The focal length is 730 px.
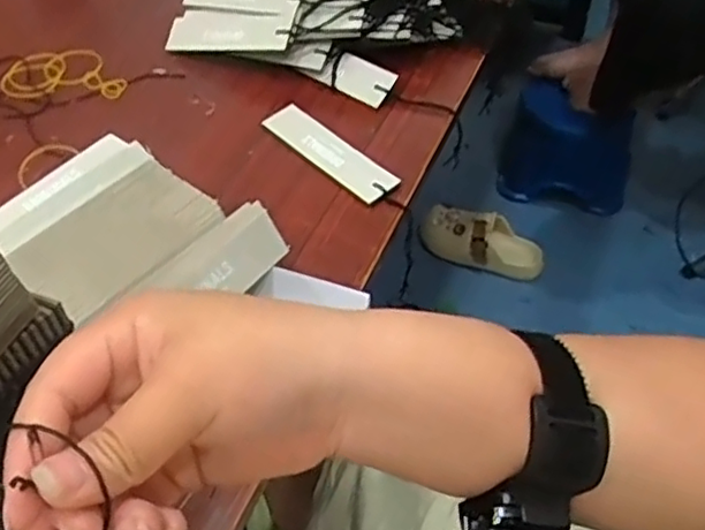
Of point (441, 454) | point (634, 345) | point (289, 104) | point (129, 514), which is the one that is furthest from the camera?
point (289, 104)

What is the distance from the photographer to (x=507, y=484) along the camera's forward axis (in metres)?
0.290

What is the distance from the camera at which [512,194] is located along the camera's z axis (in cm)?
155.9

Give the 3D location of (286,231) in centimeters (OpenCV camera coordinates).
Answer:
(-4.7, -2.4, 51.9)

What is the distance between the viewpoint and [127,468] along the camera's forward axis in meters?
0.221

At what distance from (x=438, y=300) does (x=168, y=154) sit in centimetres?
90.5

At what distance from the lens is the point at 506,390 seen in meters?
0.277

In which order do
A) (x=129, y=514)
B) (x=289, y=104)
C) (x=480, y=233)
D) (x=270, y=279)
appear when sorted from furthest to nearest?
(x=480, y=233) > (x=289, y=104) > (x=270, y=279) > (x=129, y=514)

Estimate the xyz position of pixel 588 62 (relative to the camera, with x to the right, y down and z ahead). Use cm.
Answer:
(49.4, -42.4, 152.9)

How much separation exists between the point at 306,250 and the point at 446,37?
10.30 inches

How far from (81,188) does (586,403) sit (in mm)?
342

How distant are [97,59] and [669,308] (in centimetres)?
112.9

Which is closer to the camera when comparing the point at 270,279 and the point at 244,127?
the point at 270,279

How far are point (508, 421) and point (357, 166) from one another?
12.15 inches

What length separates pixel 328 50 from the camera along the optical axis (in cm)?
61.7

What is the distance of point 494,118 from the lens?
1400 mm

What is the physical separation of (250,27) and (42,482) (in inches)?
19.29

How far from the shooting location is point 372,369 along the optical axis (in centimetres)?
25.4

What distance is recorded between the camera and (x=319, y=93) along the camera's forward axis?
2.006ft

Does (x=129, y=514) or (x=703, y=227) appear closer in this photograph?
(x=129, y=514)

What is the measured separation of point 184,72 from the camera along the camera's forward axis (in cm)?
64.6

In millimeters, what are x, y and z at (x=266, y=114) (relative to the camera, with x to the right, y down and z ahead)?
(-70, -123, 596)

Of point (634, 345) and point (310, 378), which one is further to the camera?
point (634, 345)
